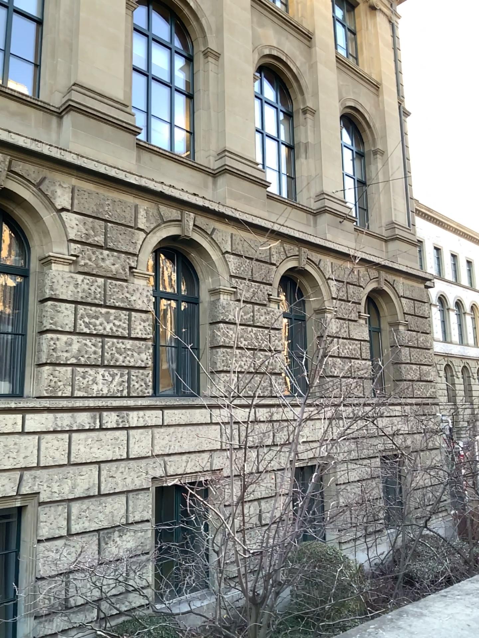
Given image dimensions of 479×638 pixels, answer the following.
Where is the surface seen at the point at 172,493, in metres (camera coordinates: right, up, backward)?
(-0.31, -0.86, -2.51)

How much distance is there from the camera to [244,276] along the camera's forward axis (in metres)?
2.17

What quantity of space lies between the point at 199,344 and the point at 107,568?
111cm

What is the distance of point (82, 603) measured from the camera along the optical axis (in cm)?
229

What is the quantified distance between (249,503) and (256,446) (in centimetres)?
21

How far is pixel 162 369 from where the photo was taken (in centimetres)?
252

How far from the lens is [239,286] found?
2.16m

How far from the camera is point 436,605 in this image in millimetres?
1989

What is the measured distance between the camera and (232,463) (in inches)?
91.9

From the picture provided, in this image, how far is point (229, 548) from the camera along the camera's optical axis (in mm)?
2041

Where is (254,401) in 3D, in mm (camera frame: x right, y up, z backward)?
(59, -328, -1944)

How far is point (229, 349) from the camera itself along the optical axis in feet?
7.04

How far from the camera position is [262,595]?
6.49 ft

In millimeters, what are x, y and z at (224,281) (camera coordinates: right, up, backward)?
(-57, 124, -2154)
